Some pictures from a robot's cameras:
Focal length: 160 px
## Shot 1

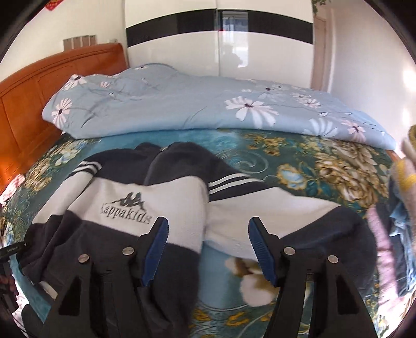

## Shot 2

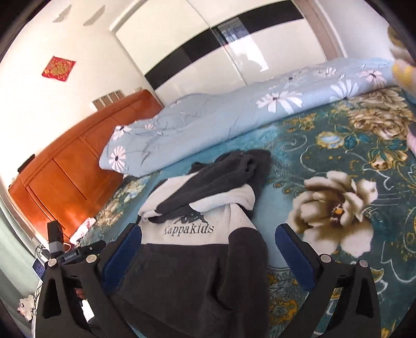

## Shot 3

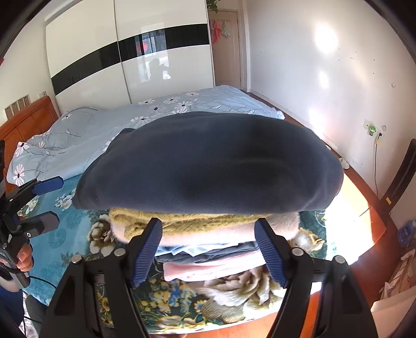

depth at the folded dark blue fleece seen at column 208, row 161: 7.4 in
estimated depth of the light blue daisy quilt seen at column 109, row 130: 36.2 in
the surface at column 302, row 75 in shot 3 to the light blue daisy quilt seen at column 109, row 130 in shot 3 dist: 88.5 in
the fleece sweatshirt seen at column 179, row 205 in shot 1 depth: 9.5 in
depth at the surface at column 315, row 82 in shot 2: 18.5 in
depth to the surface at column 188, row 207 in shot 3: 6.8 in
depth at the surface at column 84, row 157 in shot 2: 34.5 in
